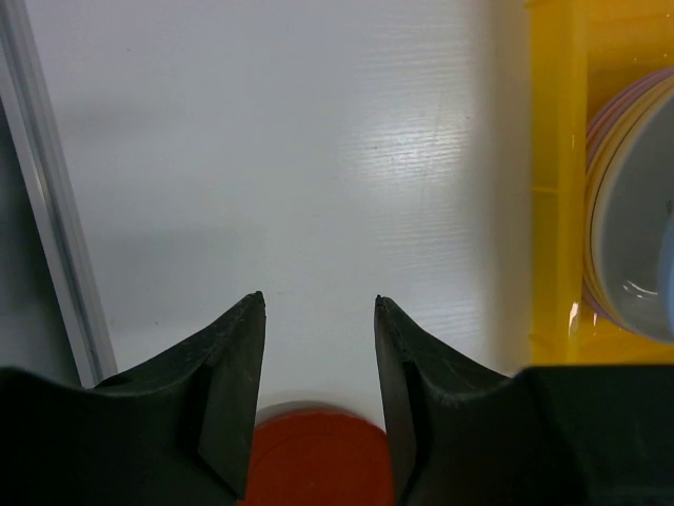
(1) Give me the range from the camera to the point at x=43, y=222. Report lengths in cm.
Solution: 27.4 cm.
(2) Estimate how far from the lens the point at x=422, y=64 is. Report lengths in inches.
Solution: 11.2 in.
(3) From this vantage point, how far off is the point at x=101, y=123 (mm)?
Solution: 264 mm.
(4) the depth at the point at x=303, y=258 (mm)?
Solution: 305 mm.
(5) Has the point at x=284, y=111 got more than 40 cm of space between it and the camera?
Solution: No.
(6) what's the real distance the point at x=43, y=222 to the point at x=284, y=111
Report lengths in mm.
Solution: 178 mm.
